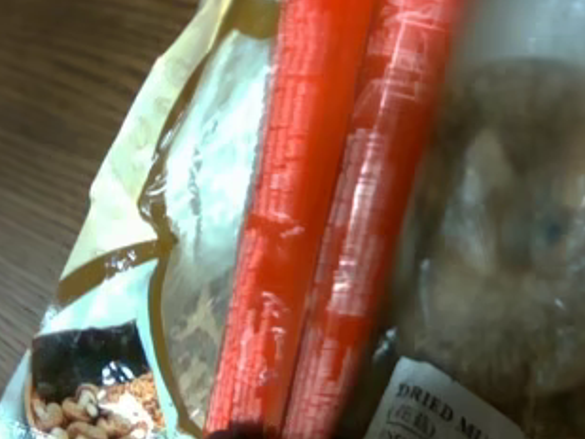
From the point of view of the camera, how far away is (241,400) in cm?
8.7

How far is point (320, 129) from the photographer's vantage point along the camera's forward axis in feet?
0.274

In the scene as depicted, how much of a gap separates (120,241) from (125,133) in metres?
0.023

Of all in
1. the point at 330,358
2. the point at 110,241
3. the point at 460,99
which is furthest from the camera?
the point at 110,241

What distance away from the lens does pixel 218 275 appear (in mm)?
114

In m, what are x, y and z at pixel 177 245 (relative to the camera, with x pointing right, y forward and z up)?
(-0.023, 0.124, -0.005)

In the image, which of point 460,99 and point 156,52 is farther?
point 156,52

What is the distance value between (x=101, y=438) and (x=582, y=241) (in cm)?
9.6

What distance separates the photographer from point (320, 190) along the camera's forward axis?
8.4 cm

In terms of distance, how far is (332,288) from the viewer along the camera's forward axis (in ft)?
0.276

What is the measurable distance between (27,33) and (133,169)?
7.8cm

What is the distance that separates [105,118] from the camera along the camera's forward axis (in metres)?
0.163

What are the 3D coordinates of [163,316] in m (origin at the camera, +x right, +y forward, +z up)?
(-0.025, 0.120, -0.019)

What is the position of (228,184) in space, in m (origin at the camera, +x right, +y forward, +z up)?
(-0.012, 0.119, 0.007)

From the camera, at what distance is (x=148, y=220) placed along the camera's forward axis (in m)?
0.128

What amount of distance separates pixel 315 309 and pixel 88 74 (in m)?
0.112

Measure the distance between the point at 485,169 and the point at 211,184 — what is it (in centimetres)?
5.1

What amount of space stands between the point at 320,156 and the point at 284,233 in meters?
0.012

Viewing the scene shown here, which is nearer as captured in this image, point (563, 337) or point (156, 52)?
point (563, 337)

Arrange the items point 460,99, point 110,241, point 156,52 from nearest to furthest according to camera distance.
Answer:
point 460,99, point 110,241, point 156,52

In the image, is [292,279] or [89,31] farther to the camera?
[89,31]

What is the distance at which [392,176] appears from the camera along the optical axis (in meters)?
0.083

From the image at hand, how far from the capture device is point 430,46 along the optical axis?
0.081 metres
